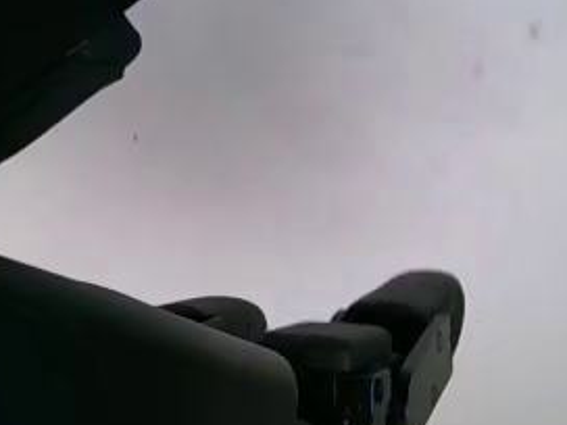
What distance separates the spot at (390, 67) from the spot at (238, 140)? Measure in centimeters. Answer: 6.9 centimetres
How far back from the lens is the spot at (238, 140)? Measure in centimeters. Answer: Around 33.8 centimetres.
What's the z-distance of the spot at (478, 90) from the camera? Measure in centimeters. Answer: Depth: 32.8 centimetres.
